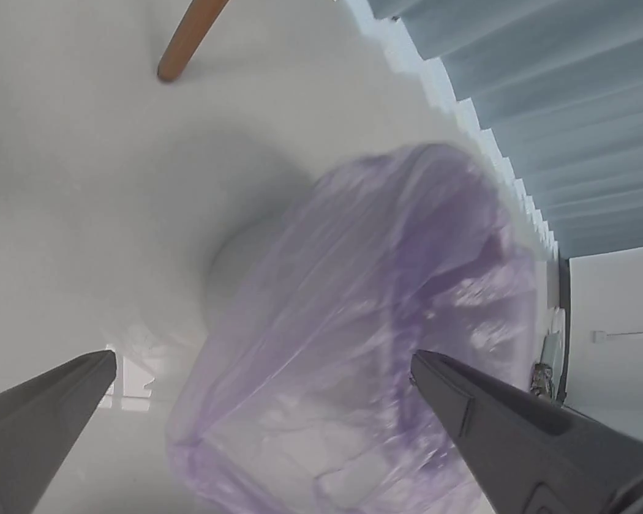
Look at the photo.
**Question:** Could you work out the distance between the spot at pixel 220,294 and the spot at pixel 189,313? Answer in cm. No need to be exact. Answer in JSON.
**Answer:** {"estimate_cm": 4}

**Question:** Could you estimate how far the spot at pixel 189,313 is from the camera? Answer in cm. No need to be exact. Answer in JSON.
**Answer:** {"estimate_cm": 32}

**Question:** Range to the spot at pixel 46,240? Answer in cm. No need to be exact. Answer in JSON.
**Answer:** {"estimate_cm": 22}

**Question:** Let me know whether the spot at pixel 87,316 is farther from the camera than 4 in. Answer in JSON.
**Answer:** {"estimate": true}

